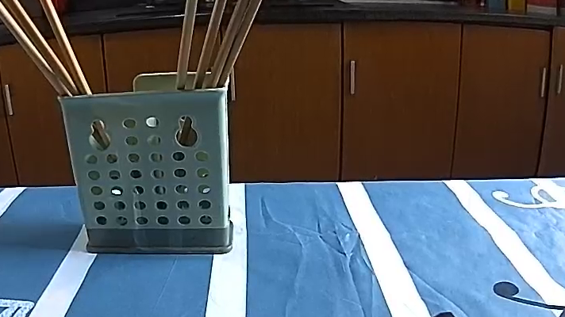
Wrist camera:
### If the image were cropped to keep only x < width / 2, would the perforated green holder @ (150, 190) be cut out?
no

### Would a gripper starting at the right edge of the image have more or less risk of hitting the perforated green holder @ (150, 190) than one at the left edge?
less

